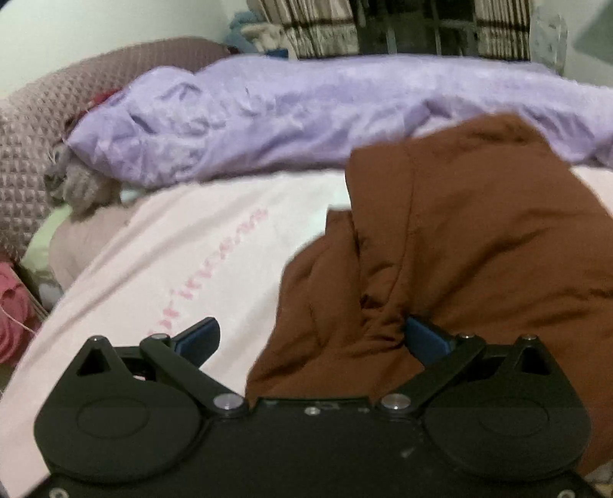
Q: I need to know which of the pink bed sheet @ [184, 245] and pixel [524, 140] is farther from the camera.
Options: pixel [524, 140] | the pink bed sheet @ [184, 245]
A: the pink bed sheet @ [184, 245]
Q: Relative to pixel [488, 148], how far back does pixel [130, 262] sit?
Options: 2.9 inches | 5.2 inches | 9.6 inches
A: 5.2 inches
Q: I need to know which is nearer the camera, pixel [154, 271] or pixel [361, 53].
Options: pixel [154, 271] | pixel [361, 53]
A: pixel [154, 271]
Q: Need the closer of pixel [270, 48] and pixel [133, 295] to the camera.
Options: pixel [270, 48] | pixel [133, 295]
A: pixel [133, 295]
Q: Straight-line distance, pixel [154, 271] to pixel [524, 140]?
Options: 16.4 inches | 27.9 inches
A: 16.4 inches
